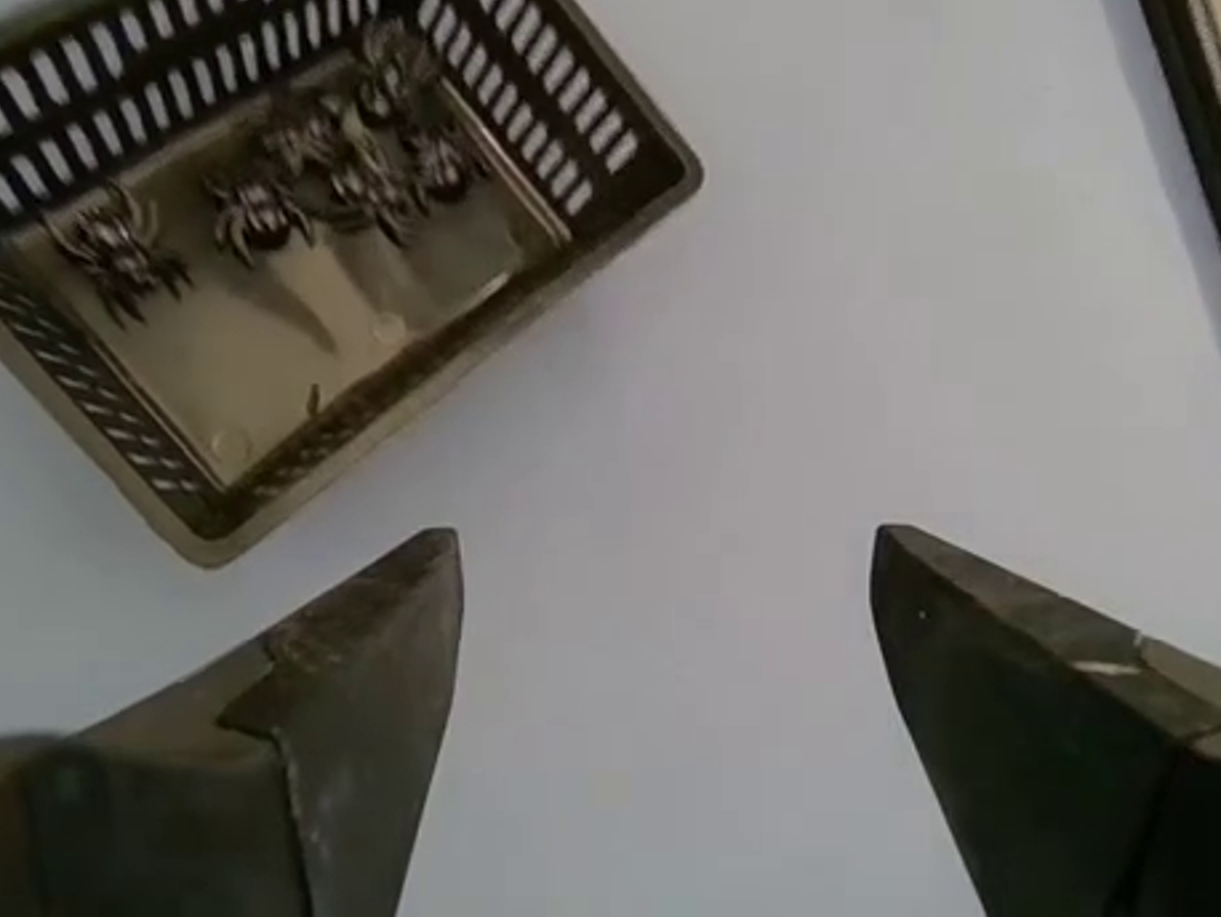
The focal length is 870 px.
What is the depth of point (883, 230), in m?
0.317
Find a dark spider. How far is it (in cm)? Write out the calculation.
Location: (105, 241)
Endpoints: (88, 273), (158, 231)
Span in pixels = √((158 − 88)² + (273 − 231)²) = 82 px
True span ≈ 2.0 cm
Depth = focal length × true span ÷ span in pixels = 870 × 2.0 ÷ 82 = 21.2 cm
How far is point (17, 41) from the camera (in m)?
0.175
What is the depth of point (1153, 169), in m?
0.382
